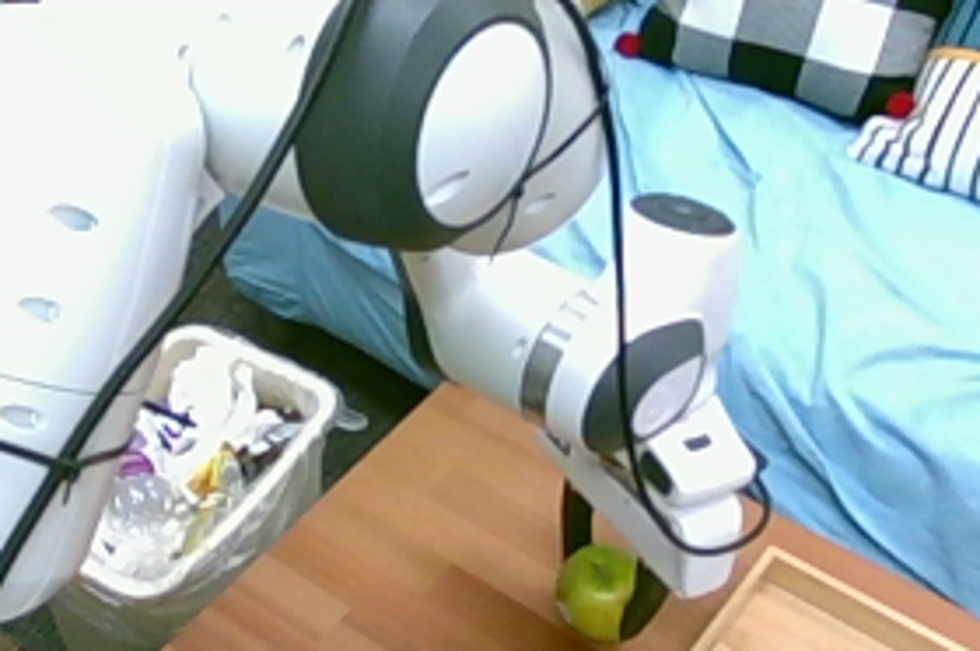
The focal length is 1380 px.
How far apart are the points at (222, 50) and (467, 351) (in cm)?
41.3
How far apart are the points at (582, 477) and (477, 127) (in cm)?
60.6
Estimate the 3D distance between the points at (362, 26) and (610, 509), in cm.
61.7
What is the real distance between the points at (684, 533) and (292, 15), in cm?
55.2
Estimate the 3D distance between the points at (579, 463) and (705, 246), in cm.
23.4
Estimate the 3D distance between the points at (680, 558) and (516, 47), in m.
0.54
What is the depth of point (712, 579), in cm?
92.5
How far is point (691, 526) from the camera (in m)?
0.90
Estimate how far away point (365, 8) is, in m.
0.43
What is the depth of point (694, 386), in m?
0.85
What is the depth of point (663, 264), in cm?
82.4
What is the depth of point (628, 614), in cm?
101.8
